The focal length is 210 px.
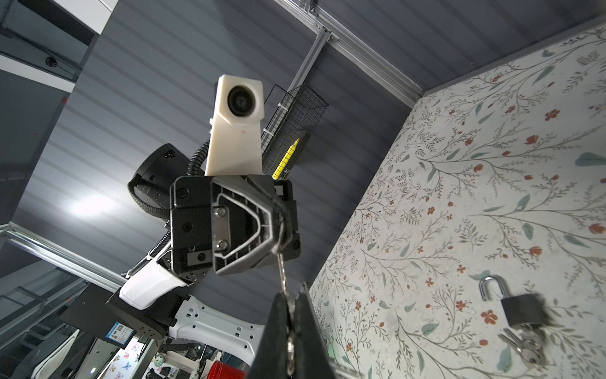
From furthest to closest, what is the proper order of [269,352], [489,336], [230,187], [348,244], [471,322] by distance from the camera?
[348,244] > [471,322] > [489,336] > [230,187] > [269,352]

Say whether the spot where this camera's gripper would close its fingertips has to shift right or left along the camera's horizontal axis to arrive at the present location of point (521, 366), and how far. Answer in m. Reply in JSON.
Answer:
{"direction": "right", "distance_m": 0.243}

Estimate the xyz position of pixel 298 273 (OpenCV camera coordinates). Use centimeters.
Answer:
(2.2, 30.1, 77.6)

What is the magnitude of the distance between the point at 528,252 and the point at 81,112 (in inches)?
41.20

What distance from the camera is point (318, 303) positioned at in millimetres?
628

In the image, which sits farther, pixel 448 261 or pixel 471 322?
pixel 448 261

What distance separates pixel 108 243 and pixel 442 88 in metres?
1.131

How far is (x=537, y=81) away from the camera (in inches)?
14.17

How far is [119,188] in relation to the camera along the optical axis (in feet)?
2.218

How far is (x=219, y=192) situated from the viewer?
147mm

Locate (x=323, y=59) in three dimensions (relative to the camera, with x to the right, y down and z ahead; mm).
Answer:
(104, -393, 712)

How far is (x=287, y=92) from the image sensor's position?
68.8 centimetres

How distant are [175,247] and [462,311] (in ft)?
1.217

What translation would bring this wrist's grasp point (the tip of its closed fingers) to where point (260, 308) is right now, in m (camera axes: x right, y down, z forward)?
(-0.114, 0.369, 0.679)

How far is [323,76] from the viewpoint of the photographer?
2.352 feet

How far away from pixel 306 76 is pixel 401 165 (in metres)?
0.395

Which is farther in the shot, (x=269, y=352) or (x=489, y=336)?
(x=489, y=336)

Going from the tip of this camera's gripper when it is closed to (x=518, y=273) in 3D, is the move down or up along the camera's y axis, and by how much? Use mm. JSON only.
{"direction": "down", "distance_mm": 52}

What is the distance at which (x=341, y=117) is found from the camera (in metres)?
0.737

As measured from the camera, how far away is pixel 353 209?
77.5cm

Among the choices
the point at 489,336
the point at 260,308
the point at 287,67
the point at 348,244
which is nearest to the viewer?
the point at 489,336

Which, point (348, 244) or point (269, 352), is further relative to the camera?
point (348, 244)

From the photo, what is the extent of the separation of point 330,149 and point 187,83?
1.652 ft

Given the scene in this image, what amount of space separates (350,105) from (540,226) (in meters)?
0.572

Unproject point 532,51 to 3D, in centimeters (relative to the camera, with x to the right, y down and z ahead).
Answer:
(45.8, -23.7, 40.5)

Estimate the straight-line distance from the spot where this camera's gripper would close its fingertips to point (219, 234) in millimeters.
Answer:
75

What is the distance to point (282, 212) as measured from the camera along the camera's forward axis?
0.102 metres
